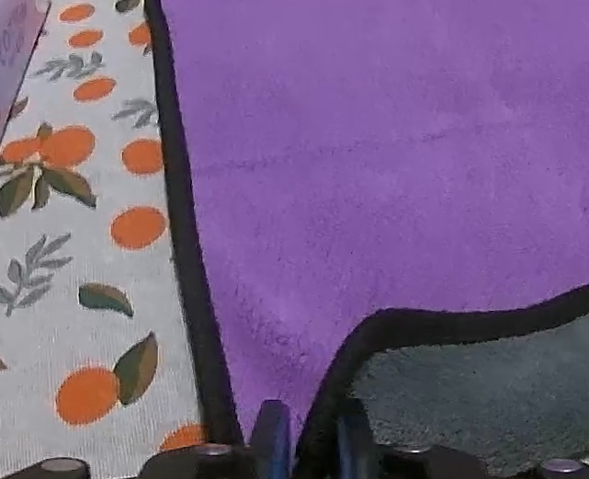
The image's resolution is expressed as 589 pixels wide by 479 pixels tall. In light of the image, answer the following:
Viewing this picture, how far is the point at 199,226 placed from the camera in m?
0.239

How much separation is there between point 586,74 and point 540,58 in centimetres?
2.5

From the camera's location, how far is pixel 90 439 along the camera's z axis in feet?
0.611

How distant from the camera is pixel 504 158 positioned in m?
0.267

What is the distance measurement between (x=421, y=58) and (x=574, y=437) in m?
0.203

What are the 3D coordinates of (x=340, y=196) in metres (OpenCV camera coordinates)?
(0.017, -0.016, 0.250)

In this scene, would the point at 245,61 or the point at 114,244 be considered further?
the point at 245,61

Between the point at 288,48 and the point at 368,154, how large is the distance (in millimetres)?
87

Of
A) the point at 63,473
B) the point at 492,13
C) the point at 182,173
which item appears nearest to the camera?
the point at 63,473

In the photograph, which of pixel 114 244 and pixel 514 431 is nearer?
pixel 514 431

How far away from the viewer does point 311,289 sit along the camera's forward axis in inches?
8.67

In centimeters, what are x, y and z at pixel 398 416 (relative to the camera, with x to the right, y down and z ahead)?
(2.5, 4.3, 16.2)

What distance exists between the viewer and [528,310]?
0.605ft

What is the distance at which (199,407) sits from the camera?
7.63 inches

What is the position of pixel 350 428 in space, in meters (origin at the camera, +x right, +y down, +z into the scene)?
(0.010, 0.034, 0.121)

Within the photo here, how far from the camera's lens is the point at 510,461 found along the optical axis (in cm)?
16.9

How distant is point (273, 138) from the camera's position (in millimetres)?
273

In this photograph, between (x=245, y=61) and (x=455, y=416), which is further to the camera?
(x=245, y=61)

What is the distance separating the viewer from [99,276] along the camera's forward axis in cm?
22.8

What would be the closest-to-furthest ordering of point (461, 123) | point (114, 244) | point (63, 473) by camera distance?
point (63, 473)
point (114, 244)
point (461, 123)

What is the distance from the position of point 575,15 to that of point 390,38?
12.2 centimetres

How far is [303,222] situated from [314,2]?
168 millimetres
